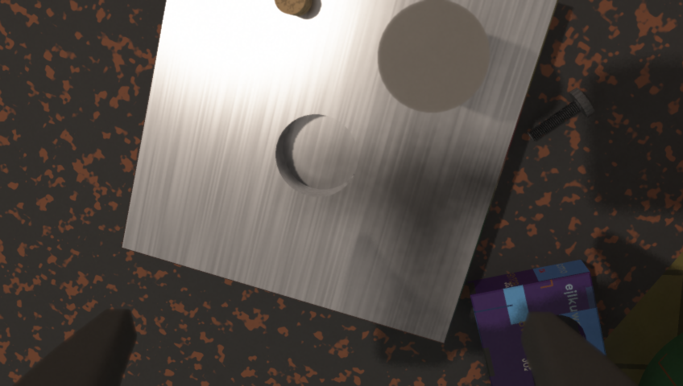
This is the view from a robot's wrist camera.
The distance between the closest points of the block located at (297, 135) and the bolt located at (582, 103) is 0.7 centimetres.
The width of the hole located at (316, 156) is 2.6 centimetres.
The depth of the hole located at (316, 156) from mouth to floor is 1.1 centimetres.
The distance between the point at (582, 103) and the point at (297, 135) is 9.0 centimetres.
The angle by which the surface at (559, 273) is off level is 89 deg.
